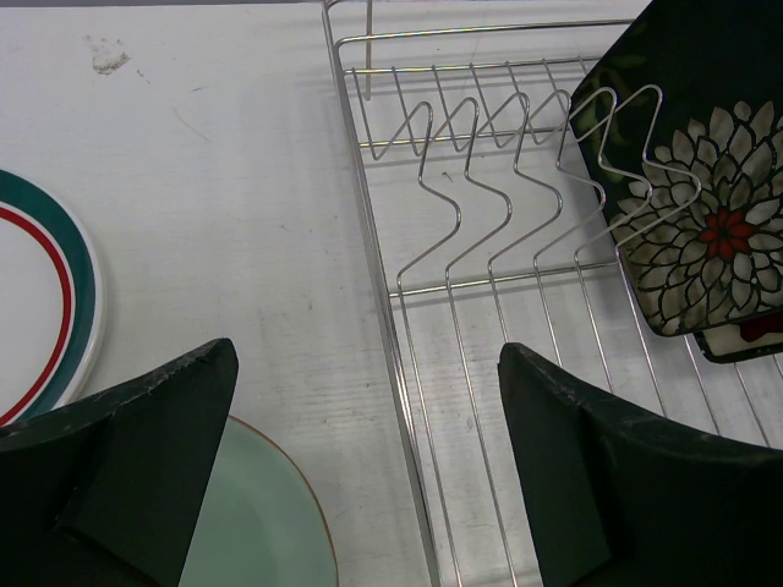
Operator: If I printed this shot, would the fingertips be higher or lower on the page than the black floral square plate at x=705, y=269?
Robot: Lower
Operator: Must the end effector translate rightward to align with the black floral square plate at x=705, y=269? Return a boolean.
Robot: True
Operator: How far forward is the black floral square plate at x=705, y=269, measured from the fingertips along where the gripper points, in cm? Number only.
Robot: 11.0
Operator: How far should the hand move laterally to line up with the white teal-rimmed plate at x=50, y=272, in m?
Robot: left: 0.197
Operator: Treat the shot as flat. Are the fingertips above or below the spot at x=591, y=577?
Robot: Above
